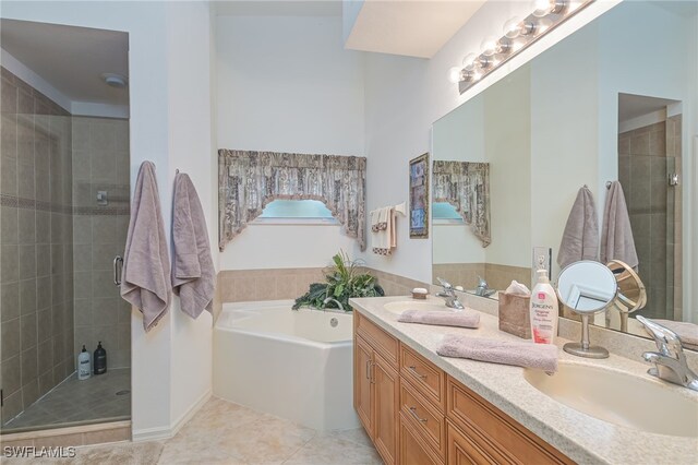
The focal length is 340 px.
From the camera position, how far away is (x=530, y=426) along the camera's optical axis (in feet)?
2.46

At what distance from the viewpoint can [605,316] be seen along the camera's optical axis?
1.15m

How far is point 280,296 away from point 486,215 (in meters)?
2.58

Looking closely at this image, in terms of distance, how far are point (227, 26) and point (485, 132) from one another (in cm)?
321

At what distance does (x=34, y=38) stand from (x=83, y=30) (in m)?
0.39

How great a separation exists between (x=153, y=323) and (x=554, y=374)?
2.14 meters

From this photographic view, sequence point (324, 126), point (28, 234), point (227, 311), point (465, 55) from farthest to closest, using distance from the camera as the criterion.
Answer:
point (324, 126)
point (227, 311)
point (28, 234)
point (465, 55)

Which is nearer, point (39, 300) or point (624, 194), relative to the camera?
point (624, 194)

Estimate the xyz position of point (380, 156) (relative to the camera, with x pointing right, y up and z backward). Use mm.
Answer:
(316, 772, -3432)

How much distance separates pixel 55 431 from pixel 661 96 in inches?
133

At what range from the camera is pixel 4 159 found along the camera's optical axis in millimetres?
2236

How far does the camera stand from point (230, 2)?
338 centimetres

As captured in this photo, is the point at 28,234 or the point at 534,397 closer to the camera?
the point at 534,397

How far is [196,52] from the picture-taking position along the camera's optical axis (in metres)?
2.71

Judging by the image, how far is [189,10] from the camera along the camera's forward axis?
2.56m

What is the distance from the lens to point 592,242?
1203 mm

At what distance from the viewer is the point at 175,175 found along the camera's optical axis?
2.30 meters

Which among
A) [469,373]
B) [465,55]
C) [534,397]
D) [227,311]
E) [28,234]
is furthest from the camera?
[227,311]

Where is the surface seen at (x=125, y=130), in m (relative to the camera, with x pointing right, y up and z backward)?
(-2.08, 0.95, -3.14)

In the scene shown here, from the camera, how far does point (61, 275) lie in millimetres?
2861

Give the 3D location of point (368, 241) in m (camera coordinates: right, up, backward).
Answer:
(0.22, -0.11, -3.85)

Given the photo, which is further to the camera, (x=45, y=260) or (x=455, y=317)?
(x=45, y=260)

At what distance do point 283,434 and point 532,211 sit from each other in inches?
81.4
